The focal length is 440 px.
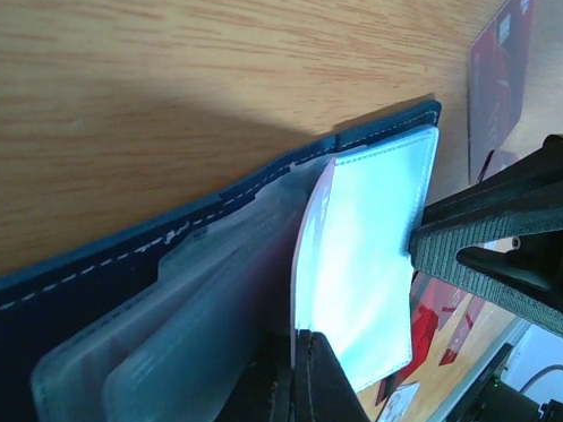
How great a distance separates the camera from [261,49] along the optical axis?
0.089 meters

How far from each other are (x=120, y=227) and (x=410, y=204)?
100 mm

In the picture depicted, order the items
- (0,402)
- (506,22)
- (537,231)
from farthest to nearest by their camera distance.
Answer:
(506,22)
(537,231)
(0,402)

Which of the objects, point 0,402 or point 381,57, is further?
point 381,57

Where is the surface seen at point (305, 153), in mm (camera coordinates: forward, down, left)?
(112, -15, -6)

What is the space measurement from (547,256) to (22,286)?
0.181 m

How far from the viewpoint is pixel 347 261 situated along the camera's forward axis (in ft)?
0.451

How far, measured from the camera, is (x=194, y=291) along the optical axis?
8.6 centimetres

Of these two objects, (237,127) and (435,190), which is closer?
(237,127)

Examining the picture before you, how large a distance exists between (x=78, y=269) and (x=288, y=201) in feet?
0.160

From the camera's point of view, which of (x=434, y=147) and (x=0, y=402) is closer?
(x=0, y=402)

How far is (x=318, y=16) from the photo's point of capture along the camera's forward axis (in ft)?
0.317

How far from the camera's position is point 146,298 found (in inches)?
3.27

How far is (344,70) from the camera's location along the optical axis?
0.364 ft

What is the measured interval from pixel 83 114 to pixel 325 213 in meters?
0.069

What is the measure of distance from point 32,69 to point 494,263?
0.166 m

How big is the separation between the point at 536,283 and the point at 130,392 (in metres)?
0.158

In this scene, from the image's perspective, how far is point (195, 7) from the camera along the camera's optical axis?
75 mm

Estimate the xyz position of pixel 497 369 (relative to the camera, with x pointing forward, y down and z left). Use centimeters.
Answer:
(56.8, 20.4, -27.9)

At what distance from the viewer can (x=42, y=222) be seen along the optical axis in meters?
0.071

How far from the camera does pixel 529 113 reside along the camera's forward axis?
9.84 inches

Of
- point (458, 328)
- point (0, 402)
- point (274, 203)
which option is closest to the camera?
point (0, 402)

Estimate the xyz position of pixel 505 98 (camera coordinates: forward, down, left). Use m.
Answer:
(0.208, -0.054, -0.108)
